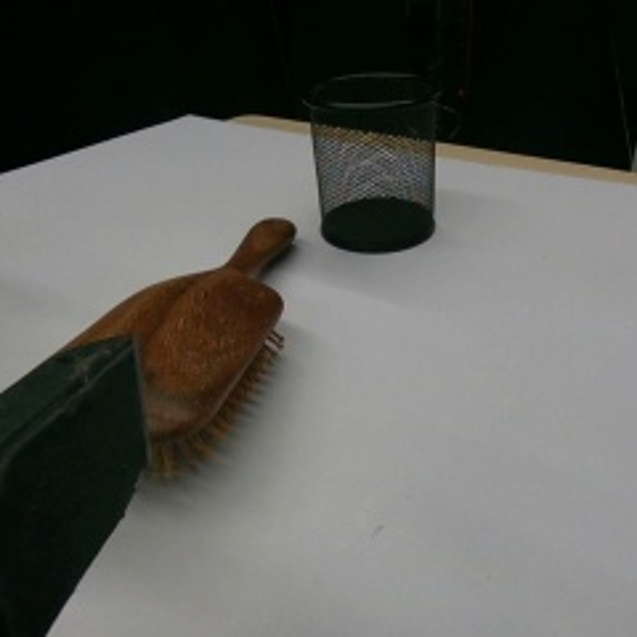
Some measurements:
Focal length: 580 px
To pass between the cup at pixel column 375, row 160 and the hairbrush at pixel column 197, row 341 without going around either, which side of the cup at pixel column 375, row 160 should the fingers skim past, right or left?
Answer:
left
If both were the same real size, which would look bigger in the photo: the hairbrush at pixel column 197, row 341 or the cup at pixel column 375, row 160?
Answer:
the hairbrush
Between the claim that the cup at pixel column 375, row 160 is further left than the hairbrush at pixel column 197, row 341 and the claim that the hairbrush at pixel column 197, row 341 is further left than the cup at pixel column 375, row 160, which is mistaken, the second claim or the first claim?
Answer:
the first claim
